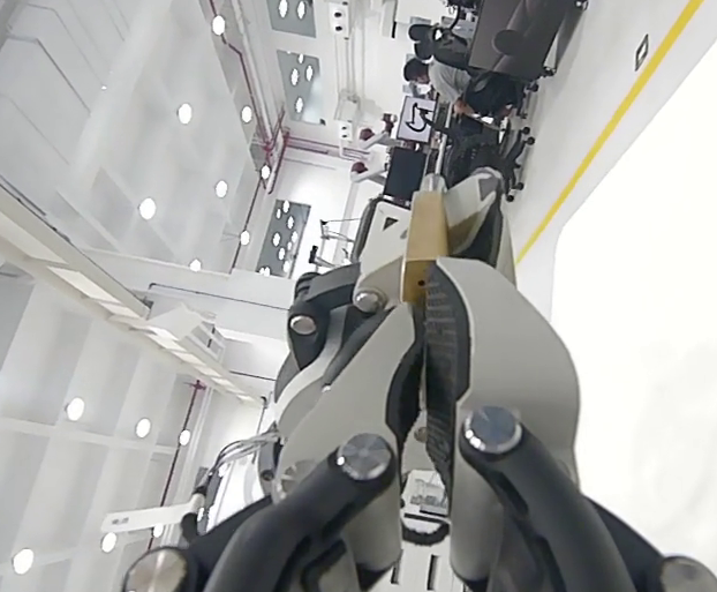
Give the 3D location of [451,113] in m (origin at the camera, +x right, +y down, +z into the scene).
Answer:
(0.835, -1.618, 4.829)

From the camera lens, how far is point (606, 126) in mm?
2618

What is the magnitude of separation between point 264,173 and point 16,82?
3728mm

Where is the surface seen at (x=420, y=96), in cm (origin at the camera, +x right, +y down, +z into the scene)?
(58.2, -184.2, 503.7)

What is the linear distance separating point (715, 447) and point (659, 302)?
132mm

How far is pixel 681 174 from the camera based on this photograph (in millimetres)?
398

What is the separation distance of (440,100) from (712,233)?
4821mm

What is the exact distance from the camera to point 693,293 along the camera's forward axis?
35.8cm

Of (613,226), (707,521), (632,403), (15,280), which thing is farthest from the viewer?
(15,280)

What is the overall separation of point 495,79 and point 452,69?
0.371 m

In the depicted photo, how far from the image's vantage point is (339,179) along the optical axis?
7293 mm

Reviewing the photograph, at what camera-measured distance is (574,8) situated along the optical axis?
12.182 ft

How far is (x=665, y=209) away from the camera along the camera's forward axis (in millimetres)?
416

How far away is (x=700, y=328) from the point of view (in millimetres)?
343

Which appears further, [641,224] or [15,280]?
[15,280]

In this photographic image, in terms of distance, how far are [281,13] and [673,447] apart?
786.3 centimetres

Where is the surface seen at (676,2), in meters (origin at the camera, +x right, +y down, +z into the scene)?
(1.249, -1.155, 2.048)

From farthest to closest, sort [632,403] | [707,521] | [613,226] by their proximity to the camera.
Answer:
[613,226] → [632,403] → [707,521]

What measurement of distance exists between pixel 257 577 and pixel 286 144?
766.5 centimetres

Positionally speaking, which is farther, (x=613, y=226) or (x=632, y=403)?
(x=613, y=226)

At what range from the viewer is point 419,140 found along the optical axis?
208.24 inches

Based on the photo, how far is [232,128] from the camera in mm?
7080
